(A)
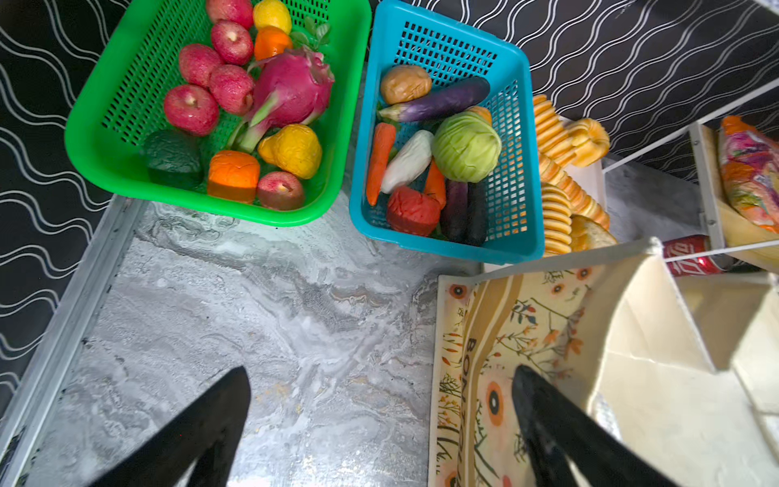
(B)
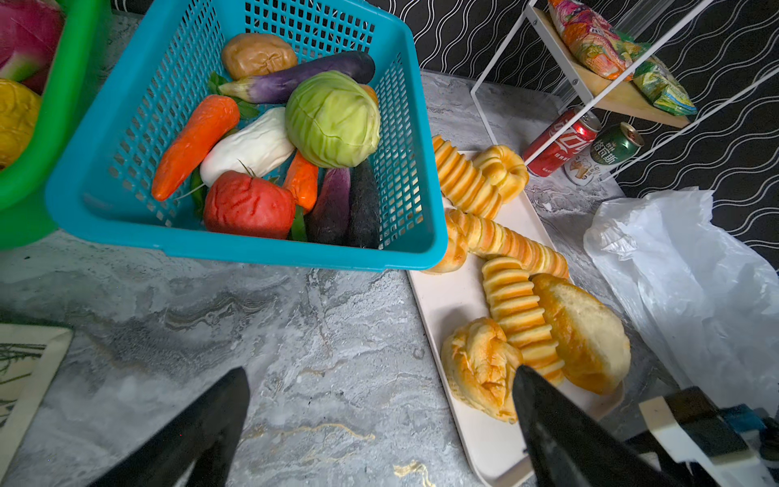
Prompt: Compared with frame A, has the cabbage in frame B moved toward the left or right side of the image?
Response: Left.

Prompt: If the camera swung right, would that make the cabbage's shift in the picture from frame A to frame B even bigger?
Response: Yes.

